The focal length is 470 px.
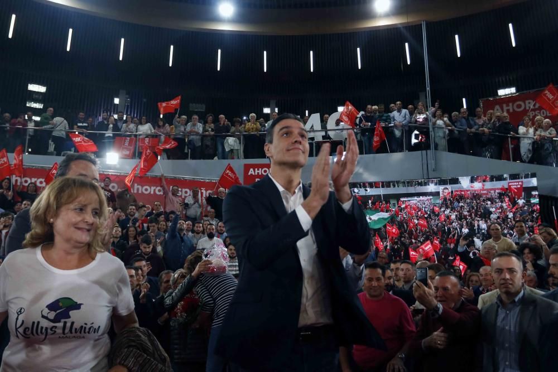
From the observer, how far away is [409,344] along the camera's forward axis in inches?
143

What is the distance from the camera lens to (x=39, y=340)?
1.64 m

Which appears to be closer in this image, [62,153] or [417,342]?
[417,342]

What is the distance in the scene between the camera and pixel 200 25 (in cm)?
1722

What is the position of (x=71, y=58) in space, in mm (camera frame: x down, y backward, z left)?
(-4488, -16484, 7281)

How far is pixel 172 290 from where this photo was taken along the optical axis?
4074 millimetres

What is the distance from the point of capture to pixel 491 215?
327 inches

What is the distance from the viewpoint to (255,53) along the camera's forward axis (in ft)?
58.5

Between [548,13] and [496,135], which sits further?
[548,13]

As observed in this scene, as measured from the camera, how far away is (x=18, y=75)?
15.6 m

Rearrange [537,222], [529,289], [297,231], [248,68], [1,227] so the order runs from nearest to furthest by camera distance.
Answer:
[297,231]
[529,289]
[1,227]
[537,222]
[248,68]

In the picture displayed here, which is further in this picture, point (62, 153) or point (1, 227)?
point (62, 153)

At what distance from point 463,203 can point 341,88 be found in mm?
10393

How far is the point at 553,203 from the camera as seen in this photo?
10.0 metres

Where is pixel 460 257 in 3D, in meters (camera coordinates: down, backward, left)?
(1.15, -7.55, -2.92)

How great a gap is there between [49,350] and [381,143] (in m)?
10.2

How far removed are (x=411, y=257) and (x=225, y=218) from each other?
6.73 metres

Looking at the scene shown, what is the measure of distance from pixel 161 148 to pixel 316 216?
10273 mm

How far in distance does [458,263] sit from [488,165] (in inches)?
154

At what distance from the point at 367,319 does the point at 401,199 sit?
7979mm

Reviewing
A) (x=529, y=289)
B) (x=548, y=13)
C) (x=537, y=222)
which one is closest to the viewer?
(x=529, y=289)

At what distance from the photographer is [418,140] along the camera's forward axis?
11.0m

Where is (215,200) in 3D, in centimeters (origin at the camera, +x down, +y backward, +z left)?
(29, -927, 126)
